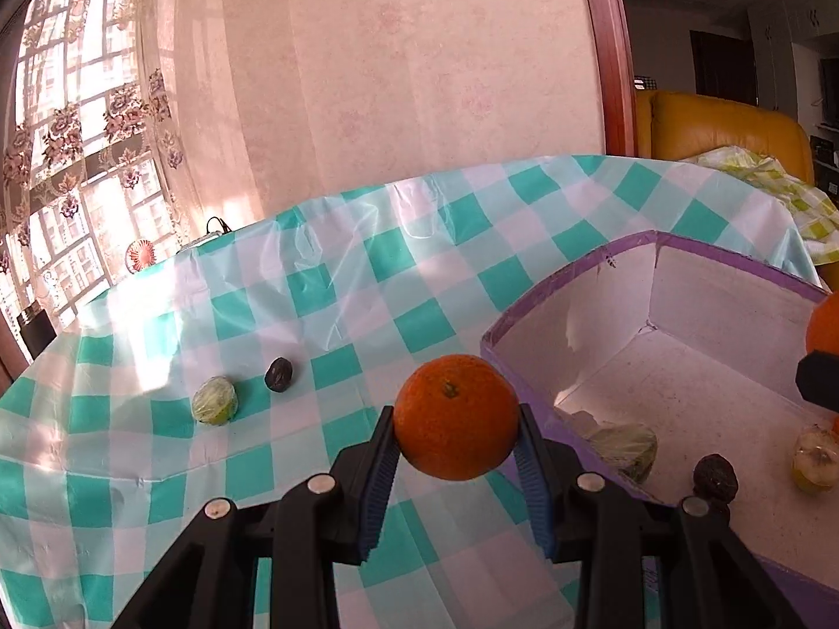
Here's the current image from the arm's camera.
- Is a rightward move in the image the correct choice for getting from the dark wrinkled fruit at (714,474) to the orange fruit at (454,421)?
= no
- If I poke the right side of the orange fruit at (454,421), as seen in the image, does it move closer to the dark wrinkled fruit at (714,474)?
= no
- In a re-render with exponential distance fog, which would show weaker contrast, the dark wrinkled fruit at (714,474) or the orange fruit at (454,421)?
= the dark wrinkled fruit
- If the camera rolled a half turn around its lens axis, which side of the image would the yellow-green fruit at (215,400) be on, left or right?
= right
